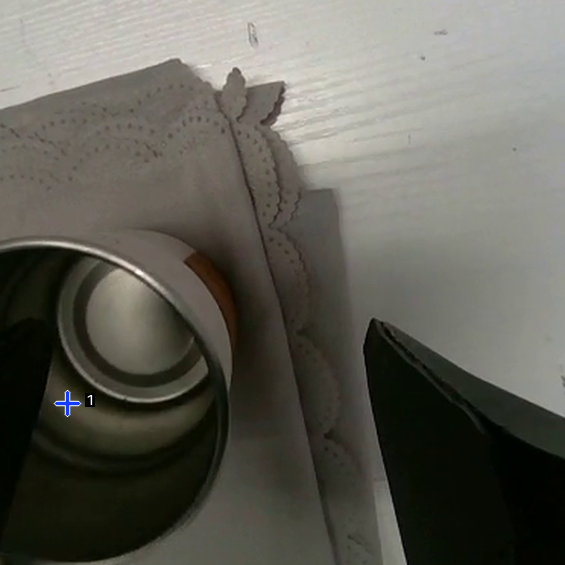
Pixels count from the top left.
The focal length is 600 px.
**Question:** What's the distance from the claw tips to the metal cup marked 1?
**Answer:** about 0.067 m

